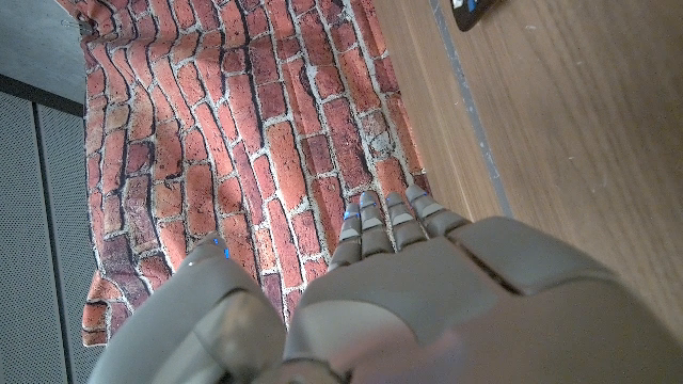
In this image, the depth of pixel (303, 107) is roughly 535 millimetres.
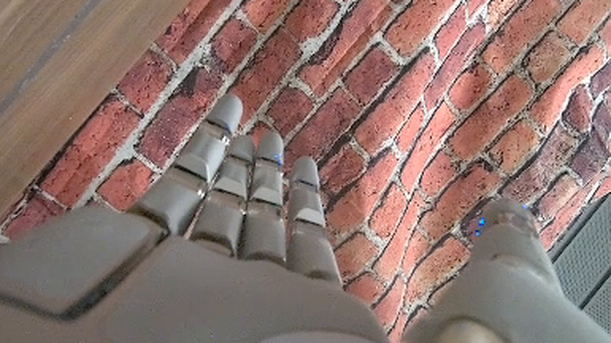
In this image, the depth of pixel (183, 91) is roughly 602 millimetres.
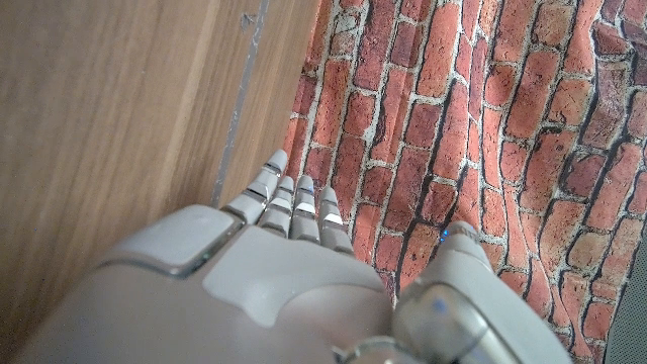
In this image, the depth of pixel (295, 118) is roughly 516 millimetres.
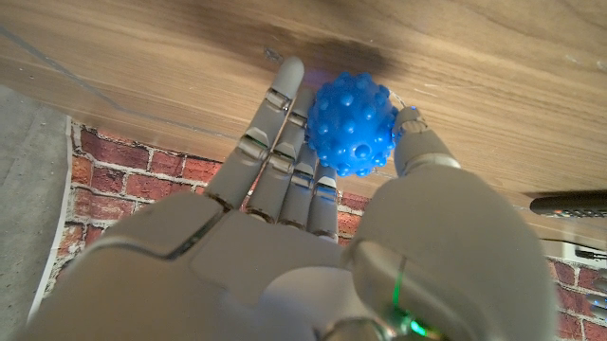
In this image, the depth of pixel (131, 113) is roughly 348 millimetres.
